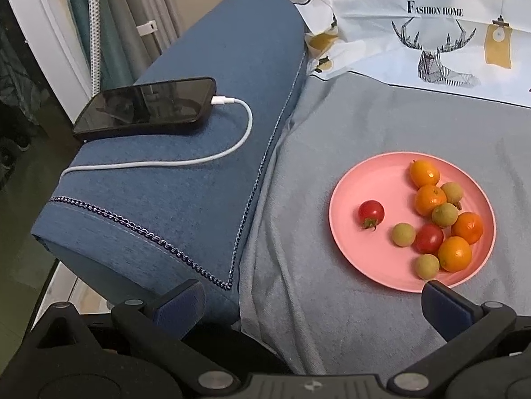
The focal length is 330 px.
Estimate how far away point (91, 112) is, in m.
0.296
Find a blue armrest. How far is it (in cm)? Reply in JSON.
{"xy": [139, 231], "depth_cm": 23.5}
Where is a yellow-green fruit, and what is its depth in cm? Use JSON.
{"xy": [445, 215], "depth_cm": 34.3}
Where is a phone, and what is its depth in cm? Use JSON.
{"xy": [173, 105], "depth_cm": 29.5}
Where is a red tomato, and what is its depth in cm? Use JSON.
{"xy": [430, 237], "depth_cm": 34.3}
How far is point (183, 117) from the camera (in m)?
0.285
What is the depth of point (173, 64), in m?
0.374
